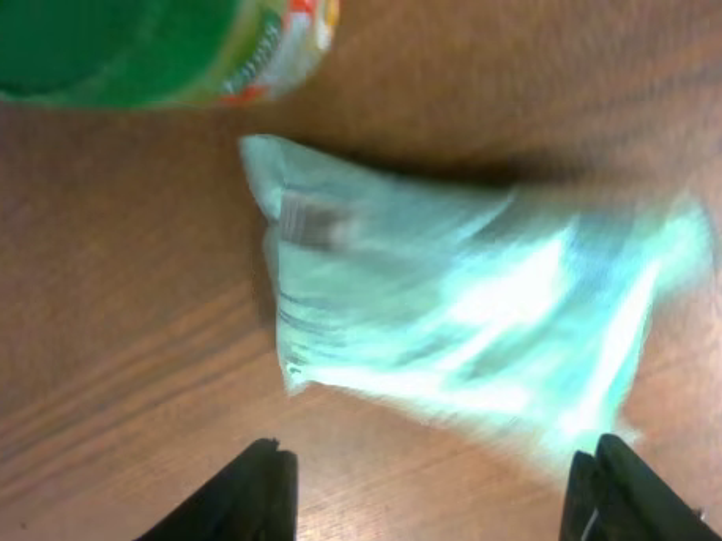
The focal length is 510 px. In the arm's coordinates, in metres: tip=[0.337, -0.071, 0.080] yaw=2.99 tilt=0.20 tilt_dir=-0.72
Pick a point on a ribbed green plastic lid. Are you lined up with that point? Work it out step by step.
Ribbed green plastic lid: at (62, 52)
Where the gripper would land: (443, 313)
Error right in the image ≈ -0.062 m
Error up in the image ≈ 0.073 m
Image right, in the arm's axes = (cos(yaw), sin(yaw)) = (cos(2.99), sin(2.99)) = (-0.989, 0.151)
Image up, in the arm's axes = (-sin(yaw), cos(yaw)) = (-0.151, -0.989)
Move = error right × image right + error up × image up = -0.062 × (-0.989, 0.151) + 0.073 × (-0.151, -0.989) = (0.050, -0.082) m
New position = tip + move = (0.337, -0.071) + (0.050, -0.082) = (0.387, -0.153) m
Distance to move = √(0.050² + (-0.082)²) = 0.096 m
Lined up (within 0.02 m)? 0.096 ≥ 0.02, so no
